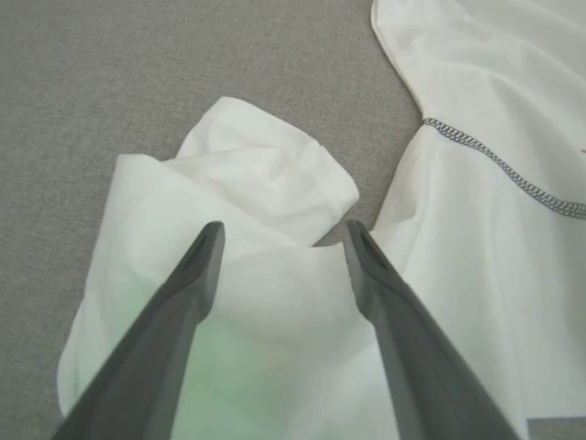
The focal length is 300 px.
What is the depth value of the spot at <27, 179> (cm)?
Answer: 14.8
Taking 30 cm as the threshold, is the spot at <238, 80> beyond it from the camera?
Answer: no
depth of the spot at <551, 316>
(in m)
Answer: 0.150
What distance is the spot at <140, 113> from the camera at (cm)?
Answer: 17.1
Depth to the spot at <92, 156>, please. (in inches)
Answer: 6.2
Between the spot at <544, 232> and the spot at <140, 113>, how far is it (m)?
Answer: 0.238
